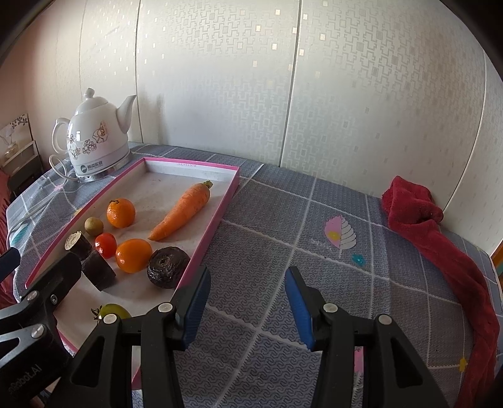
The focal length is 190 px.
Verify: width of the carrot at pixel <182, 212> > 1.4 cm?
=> yes
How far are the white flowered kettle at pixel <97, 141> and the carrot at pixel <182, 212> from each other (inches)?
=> My estimate is 10.3 in.
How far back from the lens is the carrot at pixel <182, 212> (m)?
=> 0.217 m.
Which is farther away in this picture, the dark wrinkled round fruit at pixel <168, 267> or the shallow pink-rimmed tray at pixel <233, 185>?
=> I think the shallow pink-rimmed tray.
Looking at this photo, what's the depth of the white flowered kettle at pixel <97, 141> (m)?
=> I'd estimate 0.268 m.
